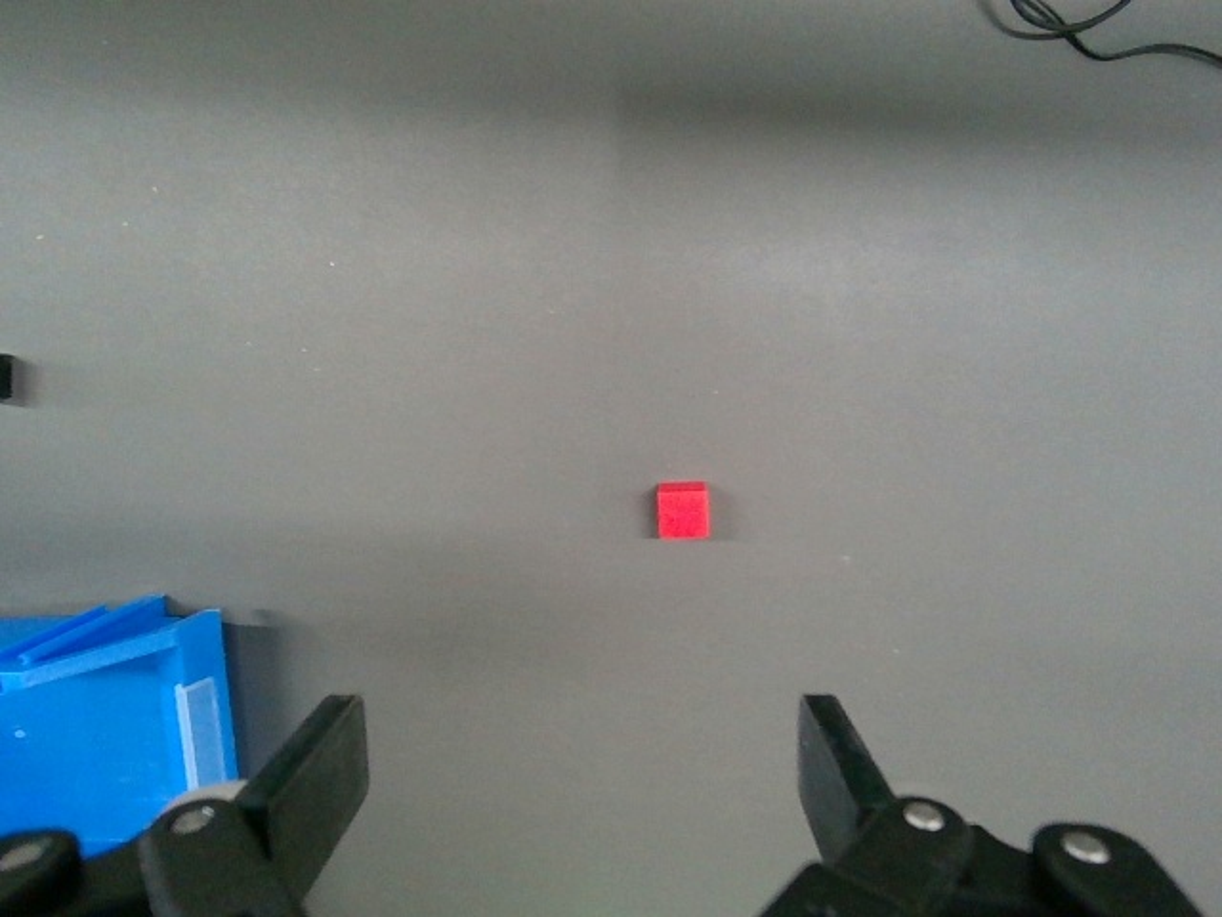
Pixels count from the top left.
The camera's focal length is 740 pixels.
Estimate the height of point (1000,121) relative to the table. 0.000 m
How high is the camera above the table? 0.570 m
